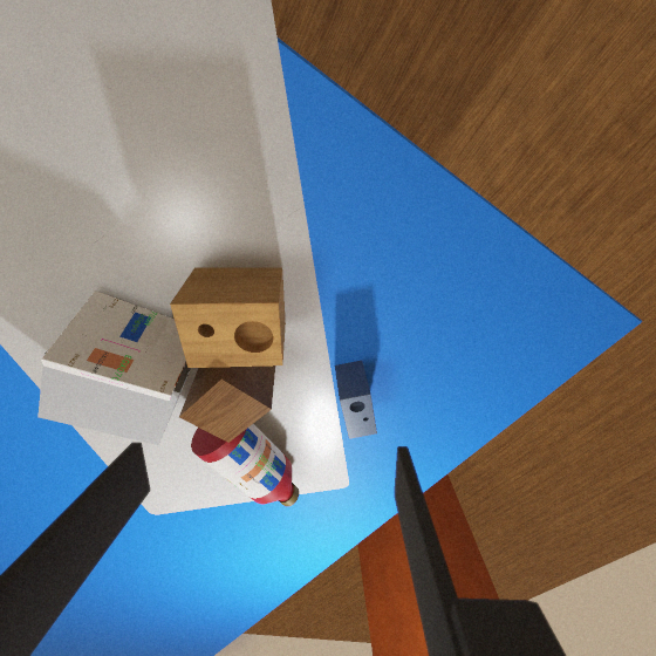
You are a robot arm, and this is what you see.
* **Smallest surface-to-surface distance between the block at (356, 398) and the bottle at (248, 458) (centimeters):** 10.2 cm
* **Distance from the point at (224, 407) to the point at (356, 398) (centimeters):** 13.1 cm
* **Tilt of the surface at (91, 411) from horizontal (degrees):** 0 degrees
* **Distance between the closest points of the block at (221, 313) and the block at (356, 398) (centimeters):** 8.1 cm
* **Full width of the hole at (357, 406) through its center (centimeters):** 1.7 cm
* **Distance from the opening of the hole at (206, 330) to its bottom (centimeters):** 1.5 cm
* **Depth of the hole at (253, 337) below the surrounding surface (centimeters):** 1.3 cm
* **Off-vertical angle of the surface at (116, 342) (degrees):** 20 degrees
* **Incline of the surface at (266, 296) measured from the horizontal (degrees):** 89 degrees
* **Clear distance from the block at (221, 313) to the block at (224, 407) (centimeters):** 0.6 cm
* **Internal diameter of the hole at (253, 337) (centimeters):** 3.2 cm
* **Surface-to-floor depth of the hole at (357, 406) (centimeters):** 0.8 cm
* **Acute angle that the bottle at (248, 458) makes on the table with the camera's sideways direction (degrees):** 64 degrees
